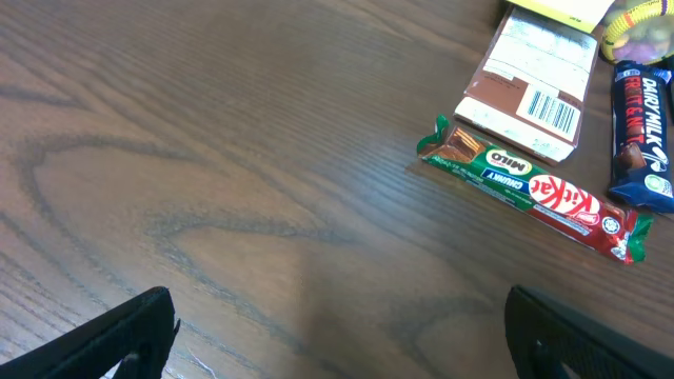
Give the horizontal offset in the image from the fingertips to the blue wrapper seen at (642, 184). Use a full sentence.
Relative to the jaws, the side-to-side position of the blue wrapper seen at (642, 184) is 18.8 cm to the right.
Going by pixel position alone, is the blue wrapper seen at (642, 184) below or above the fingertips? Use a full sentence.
The blue wrapper seen at (642, 184) appears above the fingertips in the image.
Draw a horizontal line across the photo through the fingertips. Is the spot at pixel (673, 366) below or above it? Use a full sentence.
The spot at pixel (673, 366) appears below the fingertips in the photo.
